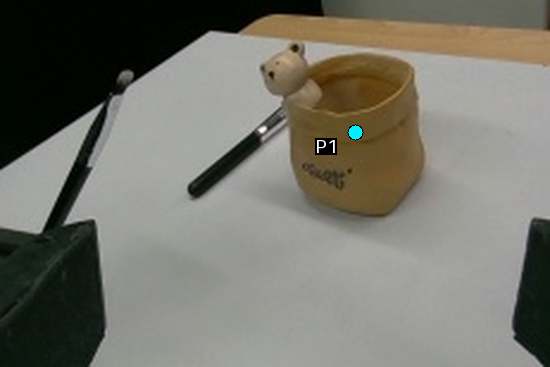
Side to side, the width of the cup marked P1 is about 7cm.
